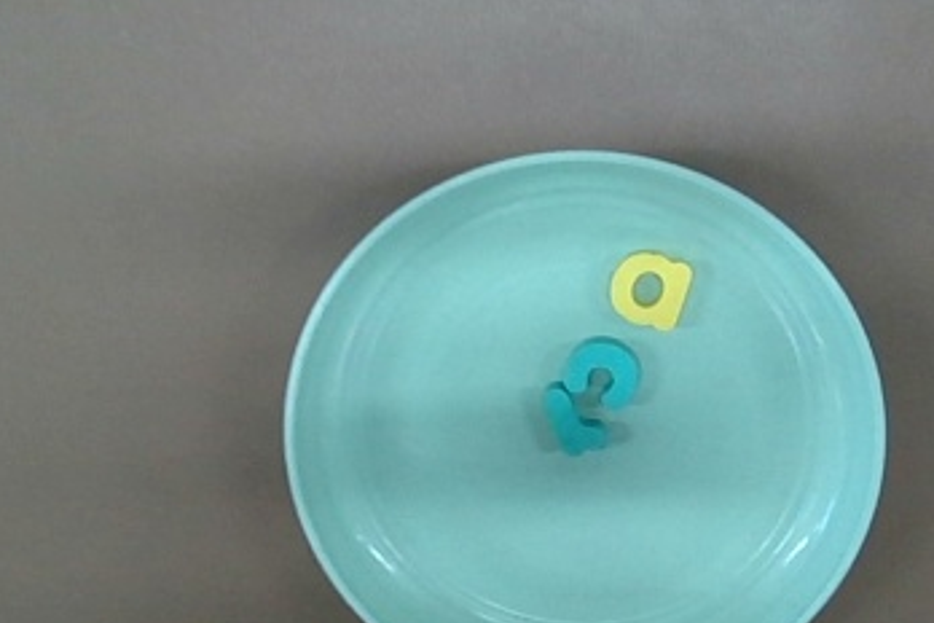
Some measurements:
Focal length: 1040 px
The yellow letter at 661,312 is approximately 2.4 centimeters in width.
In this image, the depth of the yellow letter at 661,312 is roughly 34.8 centimeters.
